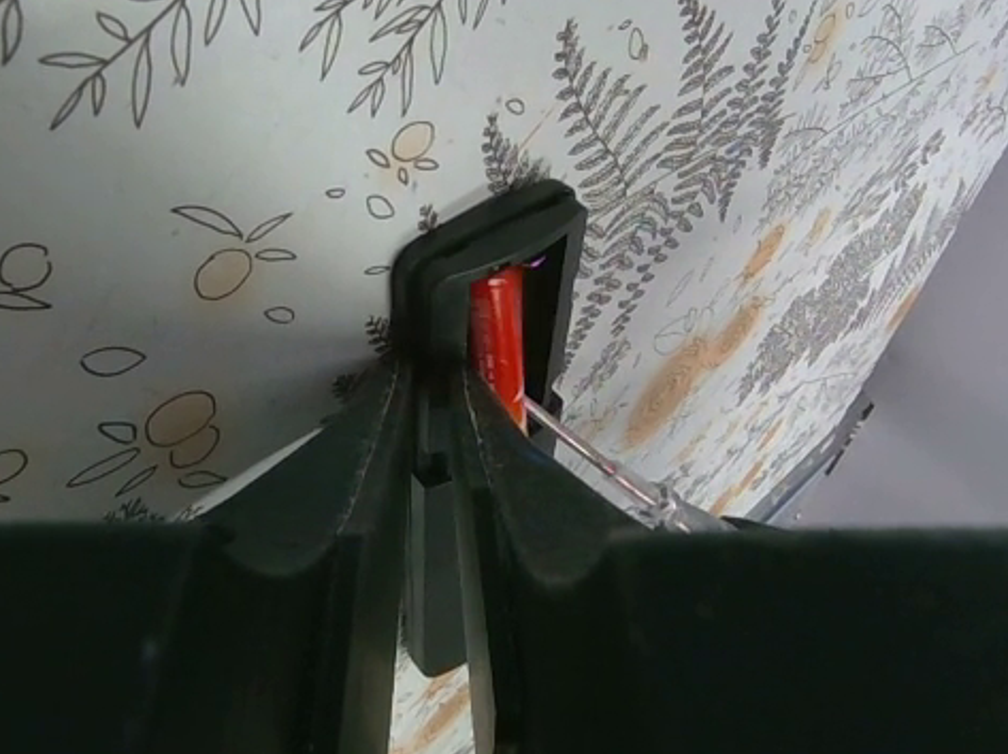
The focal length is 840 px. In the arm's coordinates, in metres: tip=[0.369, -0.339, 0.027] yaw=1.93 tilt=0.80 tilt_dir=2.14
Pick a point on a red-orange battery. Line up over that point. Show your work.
Red-orange battery: at (499, 337)
Where the gripper would land: (429, 383)
Error right in the image ≈ 0.013 m
Error up in the image ≈ 0.006 m
Image right, in the arm's axes = (cos(yaw), sin(yaw)) = (cos(1.93), sin(1.93)) = (-0.352, 0.936)
Image up, in the arm's axes = (-sin(yaw), cos(yaw)) = (-0.936, -0.352)
Move = error right · image right + error up · image up = 0.013 · (-0.352, 0.936) + 0.006 · (-0.936, -0.352) = (-0.010, 0.010) m
Goal = tip + move = (0.369, -0.339) + (-0.010, 0.010) = (0.359, -0.329) m
Distance to move = √((-0.010)² + 0.010²) = 0.014 m
Lined up already (within 0.02 m)? 0.014 < 0.02, so yes
